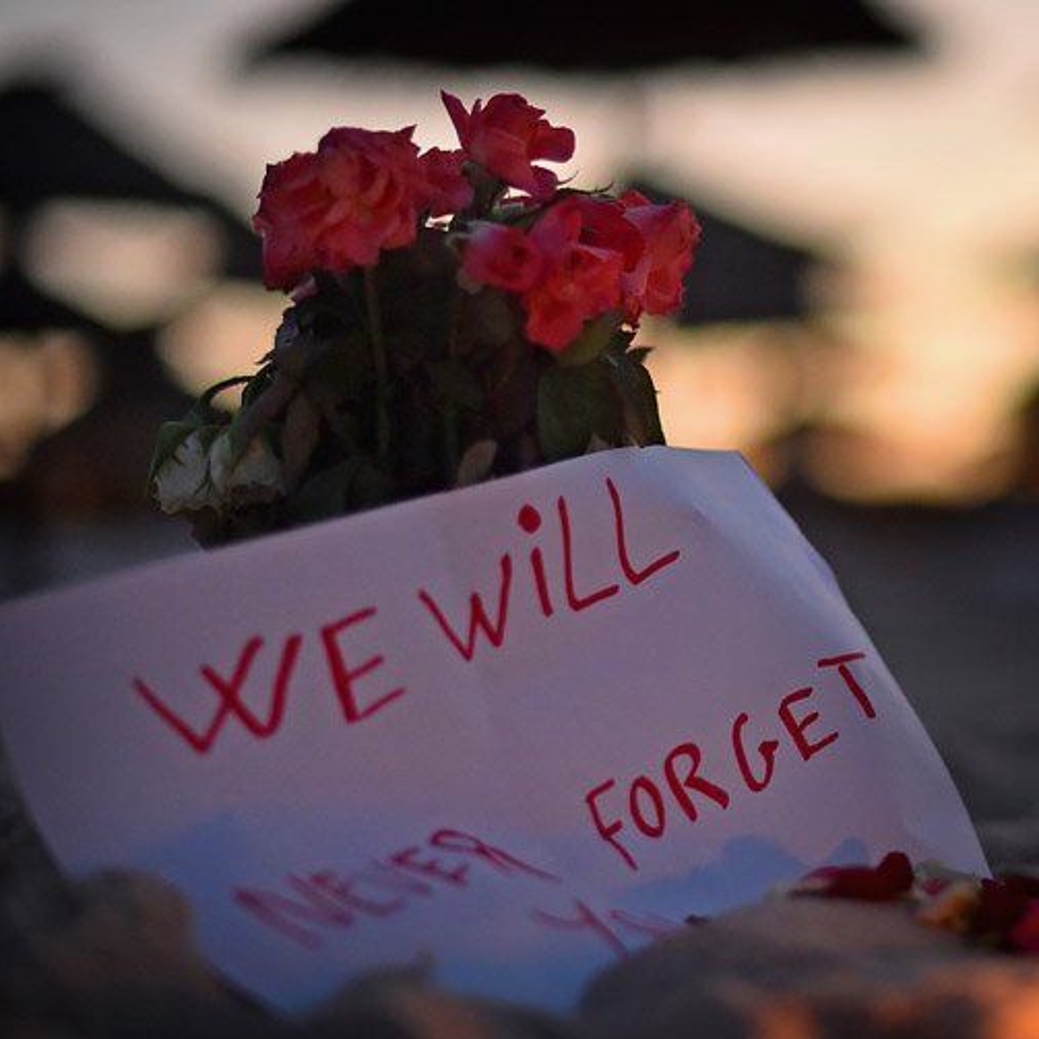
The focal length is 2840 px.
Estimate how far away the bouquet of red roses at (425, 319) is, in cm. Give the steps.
Endpoints: (167, 426), (680, 305)
True span ≈ 19.7 cm
Span in the image = √((680 − 167)² + (426 − 305)²) = 527 px
Depth = focal length × true span / span in the image = 2840 × 19.7 / 527 = 106.2 cm
